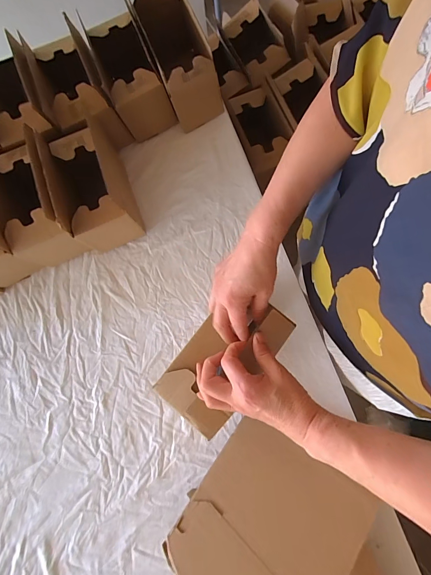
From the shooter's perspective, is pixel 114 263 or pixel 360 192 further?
pixel 114 263

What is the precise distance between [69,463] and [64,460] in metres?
0.012

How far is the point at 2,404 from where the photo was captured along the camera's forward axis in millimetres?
674

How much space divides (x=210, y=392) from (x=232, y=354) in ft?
0.163

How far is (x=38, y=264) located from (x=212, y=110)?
492 millimetres

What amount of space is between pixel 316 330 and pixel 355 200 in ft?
1.217

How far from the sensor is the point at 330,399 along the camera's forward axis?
61.2 centimetres

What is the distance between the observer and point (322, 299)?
0.377 m

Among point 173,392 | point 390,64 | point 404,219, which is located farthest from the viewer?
point 173,392

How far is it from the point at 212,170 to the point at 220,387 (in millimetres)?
476

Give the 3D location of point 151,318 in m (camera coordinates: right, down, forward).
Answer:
(-0.129, 0.057, 0.659)

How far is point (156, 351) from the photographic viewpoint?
0.650m

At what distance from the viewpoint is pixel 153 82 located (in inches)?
22.29

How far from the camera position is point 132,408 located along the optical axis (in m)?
0.645

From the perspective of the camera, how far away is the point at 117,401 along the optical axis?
2.135 ft

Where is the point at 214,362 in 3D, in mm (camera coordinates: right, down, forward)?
(-1, 91, 412)

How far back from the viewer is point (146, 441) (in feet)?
2.085

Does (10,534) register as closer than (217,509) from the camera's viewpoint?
No

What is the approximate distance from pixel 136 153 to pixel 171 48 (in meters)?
0.264

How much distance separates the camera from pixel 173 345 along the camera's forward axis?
2.115 ft

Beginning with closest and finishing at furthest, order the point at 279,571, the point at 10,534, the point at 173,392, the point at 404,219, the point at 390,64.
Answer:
the point at 404,219 < the point at 390,64 < the point at 173,392 < the point at 279,571 < the point at 10,534

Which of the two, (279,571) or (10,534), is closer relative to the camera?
(279,571)

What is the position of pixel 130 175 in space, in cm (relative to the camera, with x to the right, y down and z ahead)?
(-19.6, -26.4, 70.6)
